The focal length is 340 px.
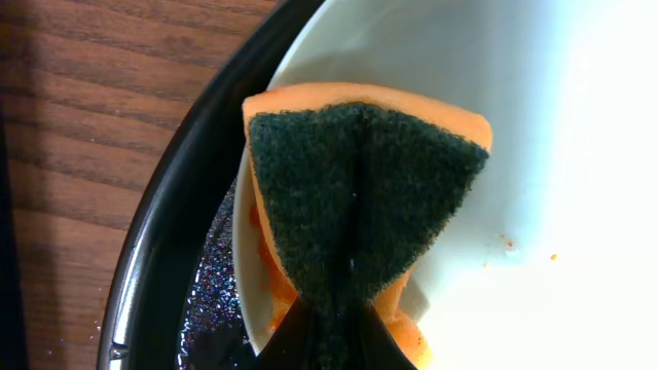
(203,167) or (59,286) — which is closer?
(203,167)

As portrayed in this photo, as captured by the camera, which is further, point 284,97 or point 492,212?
point 492,212

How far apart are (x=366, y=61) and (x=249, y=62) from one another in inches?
1.32

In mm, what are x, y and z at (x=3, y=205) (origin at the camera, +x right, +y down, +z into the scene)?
(-111, 7, 112)

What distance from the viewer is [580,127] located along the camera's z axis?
10.2 cm

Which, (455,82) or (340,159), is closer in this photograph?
(340,159)

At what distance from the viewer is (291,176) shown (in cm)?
7.5

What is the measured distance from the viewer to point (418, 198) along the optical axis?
76mm

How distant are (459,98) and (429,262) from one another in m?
0.051

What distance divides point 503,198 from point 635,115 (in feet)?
0.155

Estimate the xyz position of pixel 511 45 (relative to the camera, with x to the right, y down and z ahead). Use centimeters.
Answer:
(5.4, -4.2, 9.9)

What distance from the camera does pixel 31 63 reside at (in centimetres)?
10.6

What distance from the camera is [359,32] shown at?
0.310 feet

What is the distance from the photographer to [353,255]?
0.079 m

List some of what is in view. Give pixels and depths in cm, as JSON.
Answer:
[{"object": "round tray", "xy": [163, 236], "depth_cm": 9.5}, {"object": "plate", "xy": [556, 134], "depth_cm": 10.3}]

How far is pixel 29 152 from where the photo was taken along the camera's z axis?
110 mm

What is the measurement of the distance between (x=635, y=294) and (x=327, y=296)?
4.13 inches

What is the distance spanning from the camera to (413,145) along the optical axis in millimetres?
74
